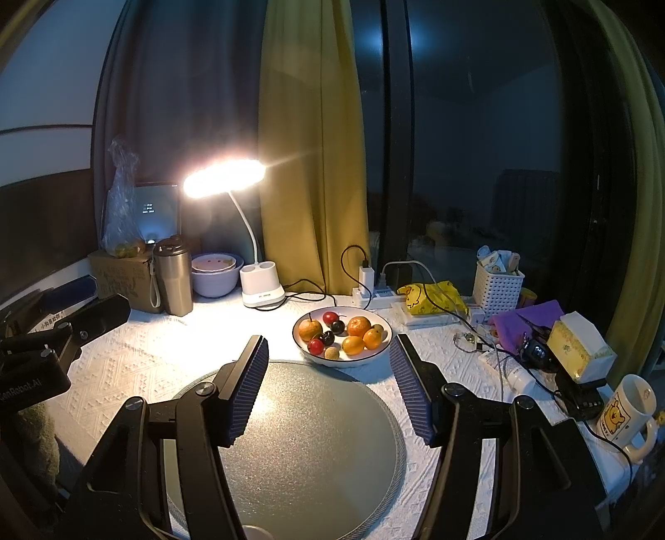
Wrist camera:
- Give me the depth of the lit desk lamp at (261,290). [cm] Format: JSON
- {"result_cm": 61.2}
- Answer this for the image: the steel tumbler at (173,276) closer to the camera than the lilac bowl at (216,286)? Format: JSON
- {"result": true}
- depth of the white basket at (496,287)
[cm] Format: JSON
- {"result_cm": 46.6}
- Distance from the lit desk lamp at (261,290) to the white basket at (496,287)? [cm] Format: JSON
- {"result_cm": 54.4}
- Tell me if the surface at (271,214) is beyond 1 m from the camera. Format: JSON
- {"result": false}
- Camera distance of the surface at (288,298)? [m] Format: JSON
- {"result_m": 0.627}
